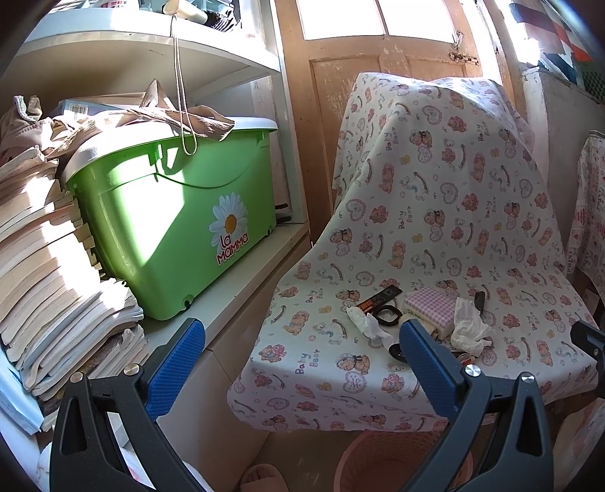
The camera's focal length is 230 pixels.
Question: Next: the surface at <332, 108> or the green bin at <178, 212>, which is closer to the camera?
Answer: green bin at <178, 212>

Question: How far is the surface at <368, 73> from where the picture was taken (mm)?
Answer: 414

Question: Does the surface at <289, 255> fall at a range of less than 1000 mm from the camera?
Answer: yes

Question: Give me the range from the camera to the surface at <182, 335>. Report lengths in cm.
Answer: 8.7

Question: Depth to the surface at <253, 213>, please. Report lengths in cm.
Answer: 47.4

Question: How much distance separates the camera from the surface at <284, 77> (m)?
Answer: 0.449

